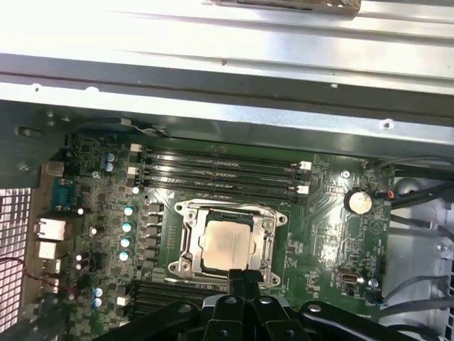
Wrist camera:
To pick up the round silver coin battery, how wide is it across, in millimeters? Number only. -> 24
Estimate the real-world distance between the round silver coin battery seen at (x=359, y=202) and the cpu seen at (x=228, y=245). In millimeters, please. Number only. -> 123
